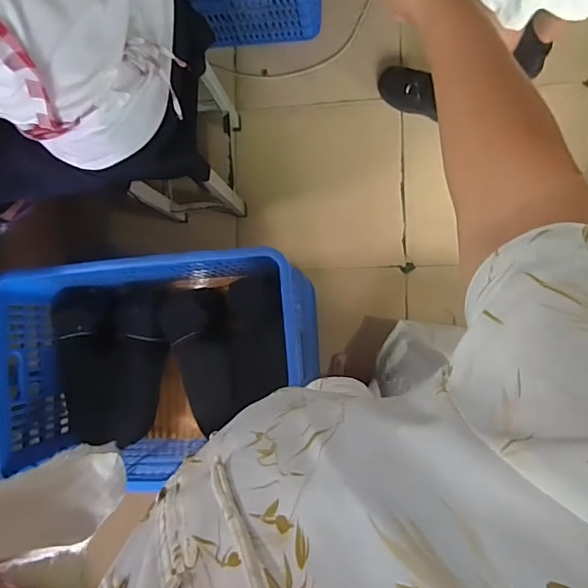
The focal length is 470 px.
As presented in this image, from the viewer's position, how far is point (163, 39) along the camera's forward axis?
2.333ft

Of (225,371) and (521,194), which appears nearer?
(521,194)

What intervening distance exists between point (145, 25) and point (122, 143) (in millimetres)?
174

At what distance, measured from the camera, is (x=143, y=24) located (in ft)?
2.259

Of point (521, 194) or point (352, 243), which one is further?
point (352, 243)

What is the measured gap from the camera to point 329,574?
23.1 cm

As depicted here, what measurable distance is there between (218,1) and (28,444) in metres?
1.164

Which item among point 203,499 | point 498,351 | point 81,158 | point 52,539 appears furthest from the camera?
point 81,158

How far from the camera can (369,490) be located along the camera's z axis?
244 millimetres

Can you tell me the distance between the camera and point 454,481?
222 millimetres

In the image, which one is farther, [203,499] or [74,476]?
[74,476]

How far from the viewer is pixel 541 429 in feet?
0.727

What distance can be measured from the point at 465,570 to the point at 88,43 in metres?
0.678

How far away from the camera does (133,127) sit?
0.715 m

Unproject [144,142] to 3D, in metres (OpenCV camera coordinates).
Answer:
(-0.244, -0.246, 0.751)

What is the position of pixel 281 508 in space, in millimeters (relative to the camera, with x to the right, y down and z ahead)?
(-8, 124, 272)

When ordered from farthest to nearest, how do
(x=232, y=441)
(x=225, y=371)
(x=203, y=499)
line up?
(x=225, y=371) → (x=232, y=441) → (x=203, y=499)

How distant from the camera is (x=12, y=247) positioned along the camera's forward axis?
1312 millimetres

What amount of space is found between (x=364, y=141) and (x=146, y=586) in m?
1.342

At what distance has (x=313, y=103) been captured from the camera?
56.18 inches

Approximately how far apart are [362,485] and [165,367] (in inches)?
35.84

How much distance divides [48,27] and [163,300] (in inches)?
21.64

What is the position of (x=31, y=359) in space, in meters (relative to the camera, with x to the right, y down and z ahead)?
(-0.562, 0.139, 0.978)
